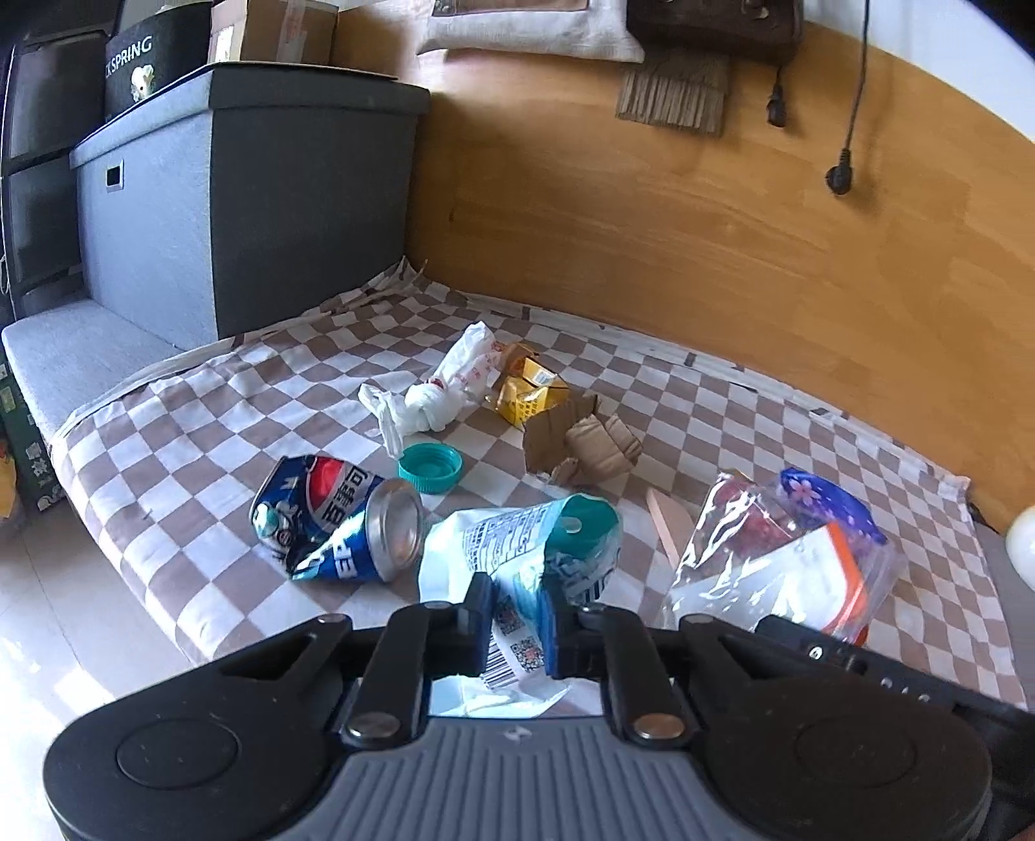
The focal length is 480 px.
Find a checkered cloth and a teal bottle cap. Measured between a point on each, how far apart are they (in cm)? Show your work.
Checkered cloth: pixel (163, 468), depth: about 32.5 cm
Teal bottle cap: pixel (433, 465), depth: about 38.5 cm
Offset in the image plane: about 22.8 cm
Depth offset = 38.5 - 32.5 = 6.0 cm
Distance = sqrt(offset in the image plane^2 + depth offset^2) = sqrt(22.8^2 + 6.0^2) = 23.6 cm
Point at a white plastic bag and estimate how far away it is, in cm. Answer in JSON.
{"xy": [461, 378], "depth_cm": 43.8}
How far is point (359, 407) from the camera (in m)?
0.447
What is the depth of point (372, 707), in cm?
6.2
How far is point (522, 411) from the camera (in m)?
0.441
